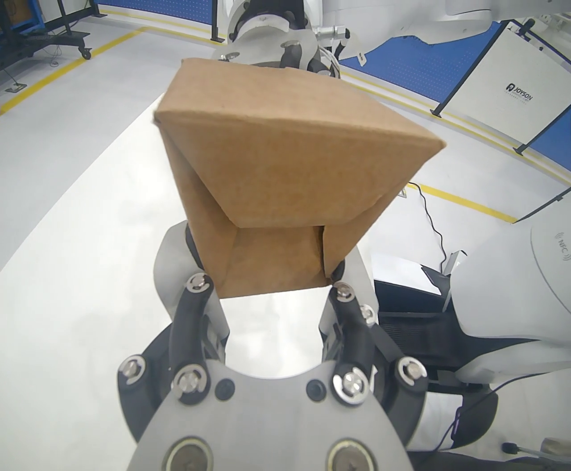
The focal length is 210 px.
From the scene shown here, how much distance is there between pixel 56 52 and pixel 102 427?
115.70 inches

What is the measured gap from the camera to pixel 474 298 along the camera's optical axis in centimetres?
36.9

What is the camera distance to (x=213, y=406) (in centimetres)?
5.3

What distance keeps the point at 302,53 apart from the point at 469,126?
3.886m

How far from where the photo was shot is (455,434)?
1.672 feet

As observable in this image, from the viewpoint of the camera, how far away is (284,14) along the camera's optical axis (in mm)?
151

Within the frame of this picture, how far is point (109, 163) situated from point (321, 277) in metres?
0.490

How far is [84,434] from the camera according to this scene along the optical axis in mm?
206

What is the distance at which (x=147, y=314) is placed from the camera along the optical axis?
29.2cm

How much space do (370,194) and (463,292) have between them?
0.487 metres

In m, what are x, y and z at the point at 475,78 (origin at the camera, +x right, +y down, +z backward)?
(2.368, -1.882, -2.239)

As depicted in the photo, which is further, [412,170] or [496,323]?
[496,323]

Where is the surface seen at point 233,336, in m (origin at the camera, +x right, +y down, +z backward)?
(-0.056, 0.141, -0.306)

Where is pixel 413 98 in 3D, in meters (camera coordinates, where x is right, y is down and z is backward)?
(1.797, -1.794, -2.597)

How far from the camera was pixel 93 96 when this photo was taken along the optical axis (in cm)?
143.8

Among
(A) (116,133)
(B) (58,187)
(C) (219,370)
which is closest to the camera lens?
(C) (219,370)

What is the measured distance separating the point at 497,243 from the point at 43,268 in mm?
721

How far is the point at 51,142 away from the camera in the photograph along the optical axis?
114.7cm

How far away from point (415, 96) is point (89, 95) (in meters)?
3.421

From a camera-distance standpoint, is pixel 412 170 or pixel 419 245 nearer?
pixel 412 170

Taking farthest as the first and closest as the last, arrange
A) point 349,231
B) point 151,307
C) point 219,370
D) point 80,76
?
point 80,76
point 151,307
point 349,231
point 219,370

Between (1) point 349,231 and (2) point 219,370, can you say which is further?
(1) point 349,231

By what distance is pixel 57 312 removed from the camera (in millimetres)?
261
